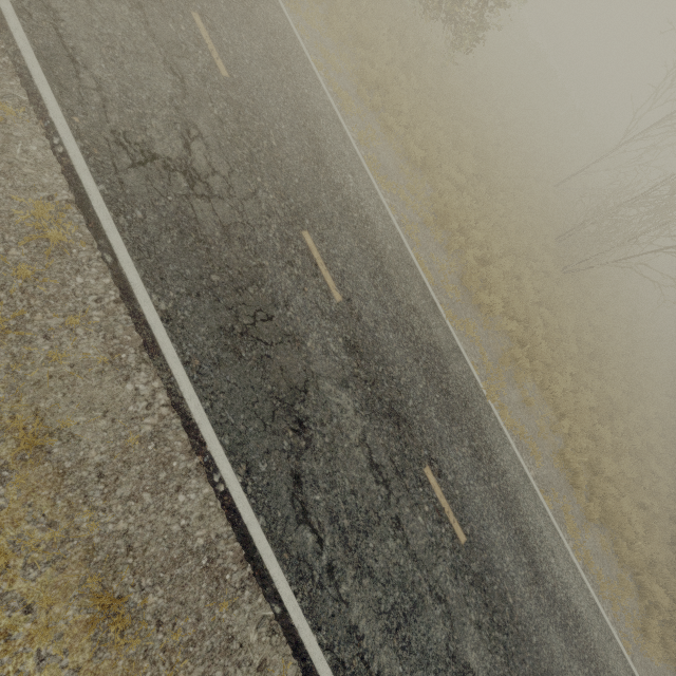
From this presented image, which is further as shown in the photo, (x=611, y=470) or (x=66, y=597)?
(x=611, y=470)

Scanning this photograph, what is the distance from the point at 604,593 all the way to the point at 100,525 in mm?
13380

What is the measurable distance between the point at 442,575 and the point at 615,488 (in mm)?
10254

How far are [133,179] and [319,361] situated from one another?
180 inches

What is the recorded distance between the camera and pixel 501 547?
7.86m

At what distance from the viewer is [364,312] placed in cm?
786

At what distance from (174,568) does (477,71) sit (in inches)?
1103

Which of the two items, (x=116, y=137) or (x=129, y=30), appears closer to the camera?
(x=116, y=137)

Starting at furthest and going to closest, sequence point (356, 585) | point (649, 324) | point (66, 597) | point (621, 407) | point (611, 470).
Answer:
point (649, 324) > point (621, 407) > point (611, 470) > point (356, 585) > point (66, 597)

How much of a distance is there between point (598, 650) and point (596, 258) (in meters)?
15.6

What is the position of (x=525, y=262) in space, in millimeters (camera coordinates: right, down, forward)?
(8498, -3423, 15320)

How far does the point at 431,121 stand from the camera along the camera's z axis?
14531mm

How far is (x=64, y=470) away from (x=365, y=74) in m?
13.8

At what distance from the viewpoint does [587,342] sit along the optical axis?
16.2 metres

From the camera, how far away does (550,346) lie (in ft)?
43.9

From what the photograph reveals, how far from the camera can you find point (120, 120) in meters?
6.02

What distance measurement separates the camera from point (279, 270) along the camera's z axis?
6.85 meters

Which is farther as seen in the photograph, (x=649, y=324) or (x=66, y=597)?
(x=649, y=324)

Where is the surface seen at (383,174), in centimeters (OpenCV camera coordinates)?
(148, -526, 1089)

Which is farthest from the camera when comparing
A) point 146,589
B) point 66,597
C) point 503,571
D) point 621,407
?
point 621,407

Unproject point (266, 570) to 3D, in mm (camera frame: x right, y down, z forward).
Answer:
(-1062, 3470, 5035)

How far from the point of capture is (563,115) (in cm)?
3372
